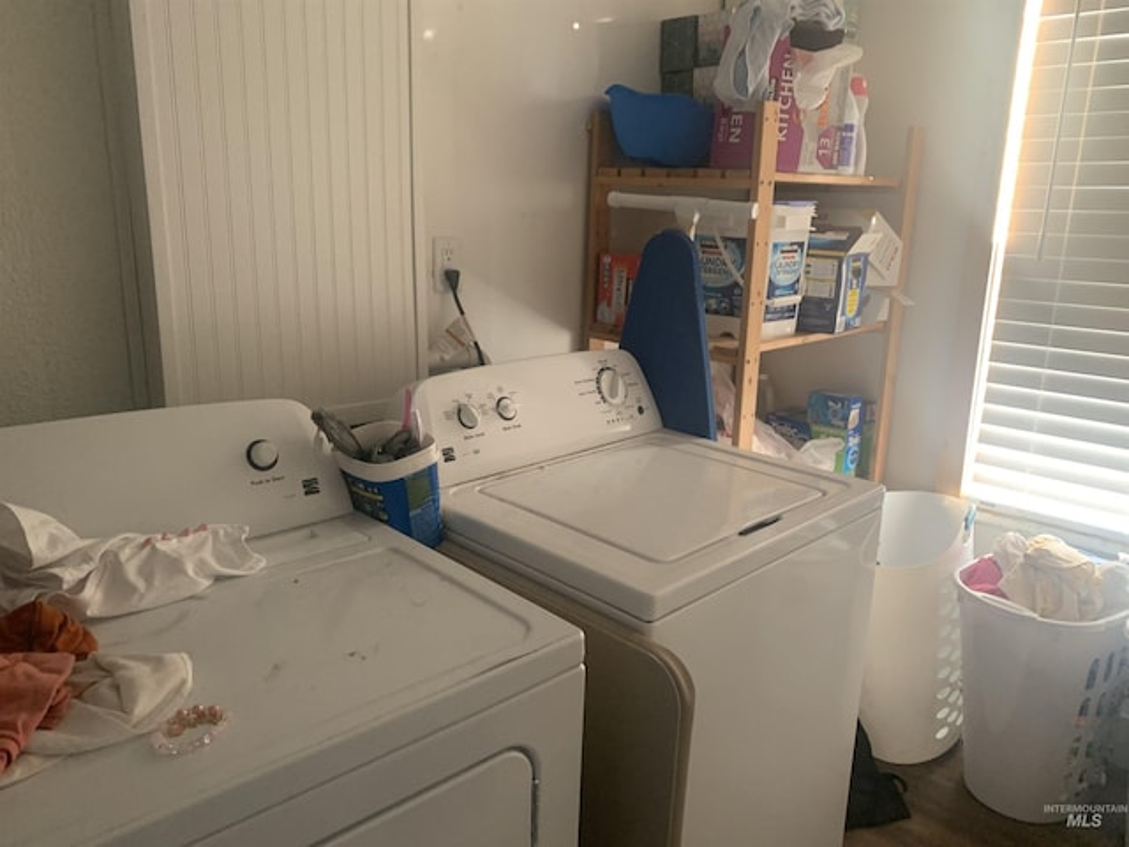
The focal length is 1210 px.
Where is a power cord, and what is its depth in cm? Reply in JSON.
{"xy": [454, 286], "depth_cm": 271.0}
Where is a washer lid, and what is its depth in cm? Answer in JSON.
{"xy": [655, 517], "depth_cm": 214.1}
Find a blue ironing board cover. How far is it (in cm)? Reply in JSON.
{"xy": [672, 334], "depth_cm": 260.6}
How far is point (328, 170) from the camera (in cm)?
228.9
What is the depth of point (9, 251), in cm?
210.1
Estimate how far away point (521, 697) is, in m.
1.725
